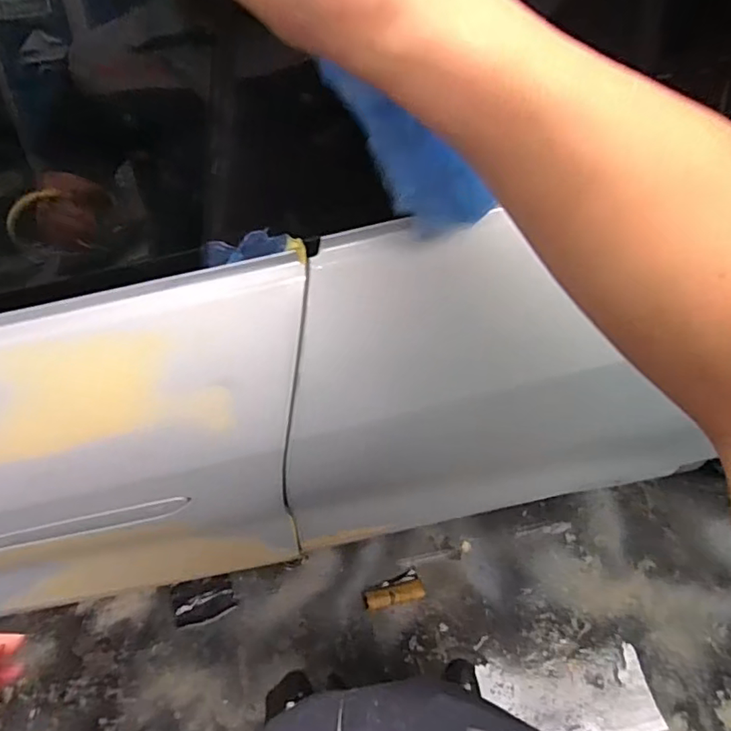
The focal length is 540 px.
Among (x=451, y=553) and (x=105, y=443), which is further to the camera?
(x=451, y=553)

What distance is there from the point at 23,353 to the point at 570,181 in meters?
0.389

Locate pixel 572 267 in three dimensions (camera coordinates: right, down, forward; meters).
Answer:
(0.085, -0.040, 0.221)

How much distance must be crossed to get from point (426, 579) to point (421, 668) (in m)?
0.193

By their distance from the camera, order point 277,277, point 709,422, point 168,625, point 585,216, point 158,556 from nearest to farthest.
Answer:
point 585,216, point 709,422, point 277,277, point 158,556, point 168,625

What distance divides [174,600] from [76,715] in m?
0.322

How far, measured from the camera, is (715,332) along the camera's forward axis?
0.618 feet

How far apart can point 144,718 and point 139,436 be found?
3.649 ft

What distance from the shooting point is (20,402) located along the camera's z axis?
418 mm

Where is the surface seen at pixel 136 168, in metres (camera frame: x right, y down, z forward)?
(-0.314, -0.269, 0.734)

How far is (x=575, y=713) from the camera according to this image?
1223 millimetres

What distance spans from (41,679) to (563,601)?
1242 millimetres

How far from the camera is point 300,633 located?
128.1 centimetres

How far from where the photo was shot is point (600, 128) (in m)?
0.188

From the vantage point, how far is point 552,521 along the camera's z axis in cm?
140.4

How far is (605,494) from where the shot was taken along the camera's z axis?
139.2cm

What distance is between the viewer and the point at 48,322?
388 mm

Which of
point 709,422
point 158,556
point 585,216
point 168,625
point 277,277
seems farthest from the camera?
point 168,625

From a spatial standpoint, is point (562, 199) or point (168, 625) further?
point (168, 625)

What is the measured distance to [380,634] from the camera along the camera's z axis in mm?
1265

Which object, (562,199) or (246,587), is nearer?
(562,199)

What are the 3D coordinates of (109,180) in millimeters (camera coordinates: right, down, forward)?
(-344, -249, 723)

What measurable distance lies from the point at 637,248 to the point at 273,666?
1.347m
